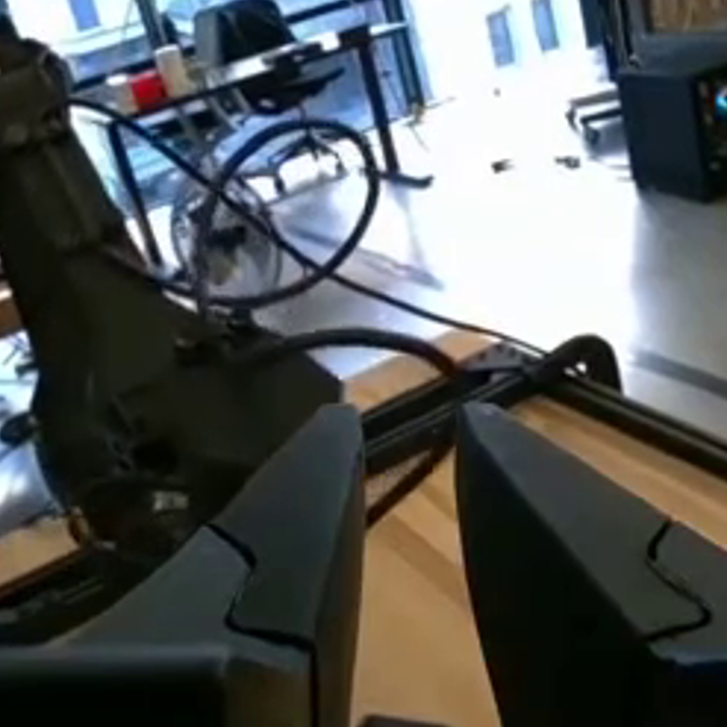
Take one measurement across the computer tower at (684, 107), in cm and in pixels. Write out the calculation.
Real size: about 51.4 cm
Endpoints: (679, 56), (695, 197)
Size in pixels = sqrt((695 - 679)^2 + (197 - 56)^2) = 142 px
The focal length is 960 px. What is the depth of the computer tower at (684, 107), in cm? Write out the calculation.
Distance = focal length * real size / size in pixels = 960 * 51.4 / 142 = 347.5 cm
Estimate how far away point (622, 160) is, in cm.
427.3
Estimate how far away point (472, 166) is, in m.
4.826
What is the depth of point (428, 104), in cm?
524.3
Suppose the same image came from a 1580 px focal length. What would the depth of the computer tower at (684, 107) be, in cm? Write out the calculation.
Distance = focal length * real size / size in pixels = 1580 * 51.4 / 142 = 571.9 cm
